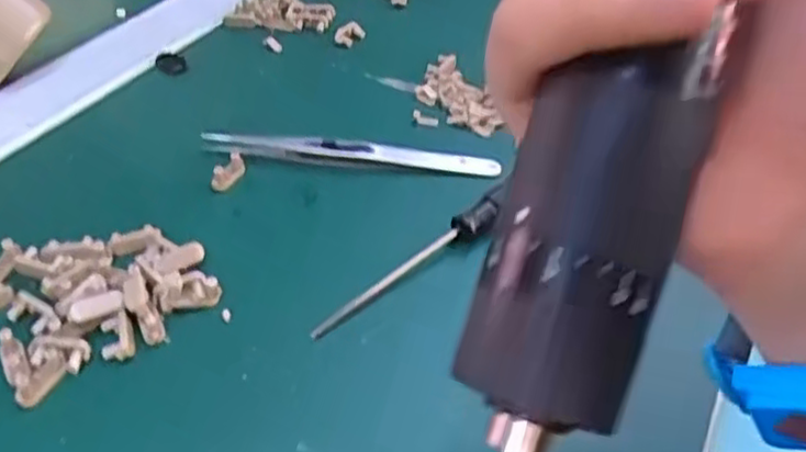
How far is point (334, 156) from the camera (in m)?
0.335
